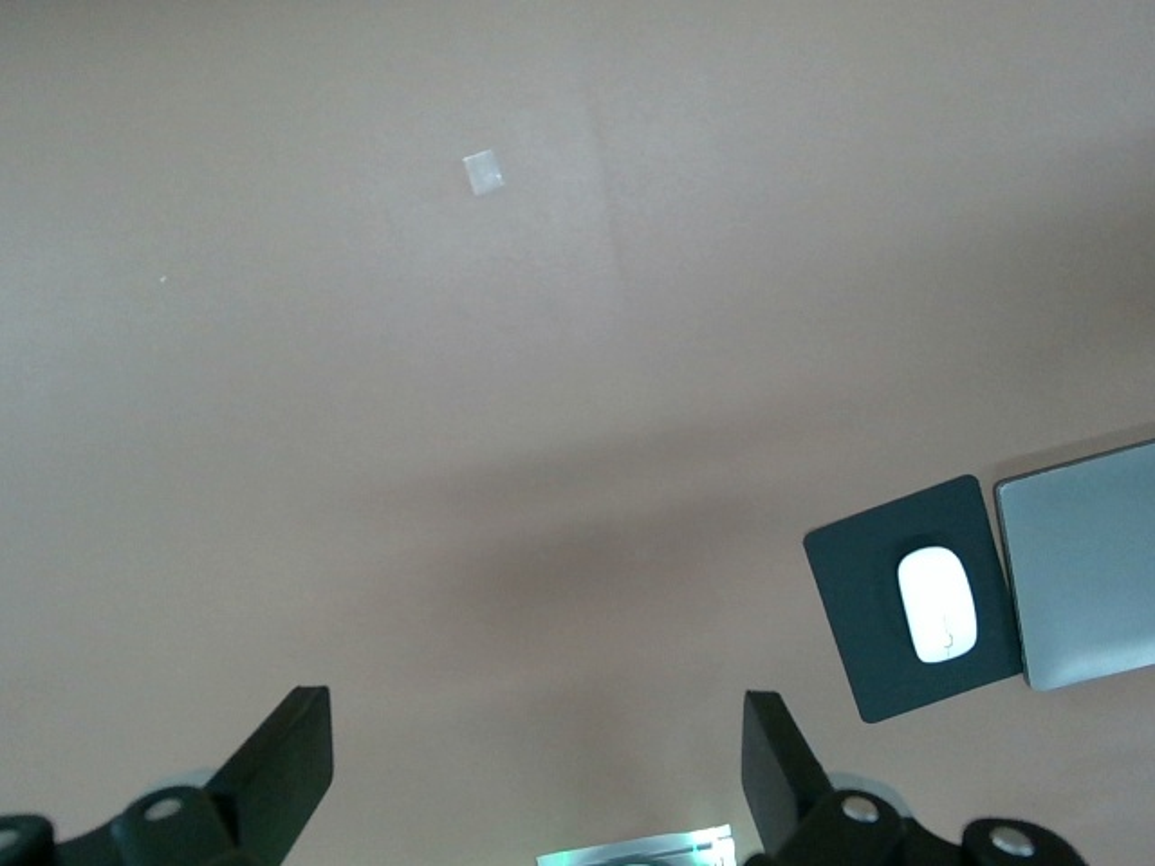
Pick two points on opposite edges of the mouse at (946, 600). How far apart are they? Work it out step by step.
True span ≈ 6.0 cm
Edge pixels: (904, 611), (971, 595)
Apparent span = √((971 - 904)² + (611 - 595)²) = 69 px
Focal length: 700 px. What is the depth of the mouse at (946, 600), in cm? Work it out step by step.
Depth = focal length × true span / apparent span = 700 × 6.0 / 69 = 60.9 cm
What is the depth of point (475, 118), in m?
0.549
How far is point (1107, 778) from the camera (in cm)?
67.7
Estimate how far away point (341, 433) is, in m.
0.603
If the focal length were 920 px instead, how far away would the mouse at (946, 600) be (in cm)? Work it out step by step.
Depth = focal length × true span / apparent span = 920 × 6.0 / 69 = 80.0 cm
